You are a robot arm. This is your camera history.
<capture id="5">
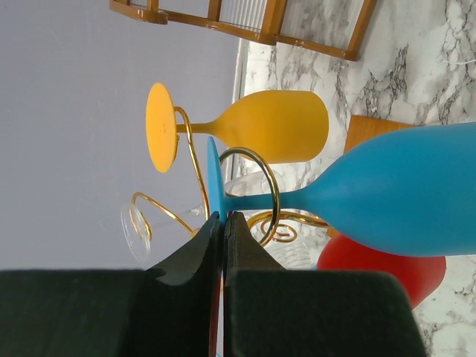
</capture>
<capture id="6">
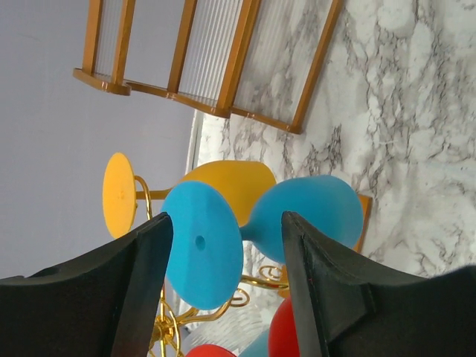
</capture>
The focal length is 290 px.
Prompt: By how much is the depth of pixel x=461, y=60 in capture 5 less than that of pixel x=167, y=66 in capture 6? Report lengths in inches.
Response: 10.8

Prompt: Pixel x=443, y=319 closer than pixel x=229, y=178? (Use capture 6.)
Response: Yep.

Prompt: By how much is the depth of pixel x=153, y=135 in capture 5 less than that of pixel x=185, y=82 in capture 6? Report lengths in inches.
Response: 8.9

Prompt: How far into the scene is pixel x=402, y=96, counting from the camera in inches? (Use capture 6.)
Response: 15.6

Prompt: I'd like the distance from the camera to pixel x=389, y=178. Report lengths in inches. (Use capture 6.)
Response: 16.3

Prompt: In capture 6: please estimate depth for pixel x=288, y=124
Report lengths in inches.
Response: 19.3

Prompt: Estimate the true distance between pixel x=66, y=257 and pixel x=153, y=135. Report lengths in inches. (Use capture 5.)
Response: 17.8

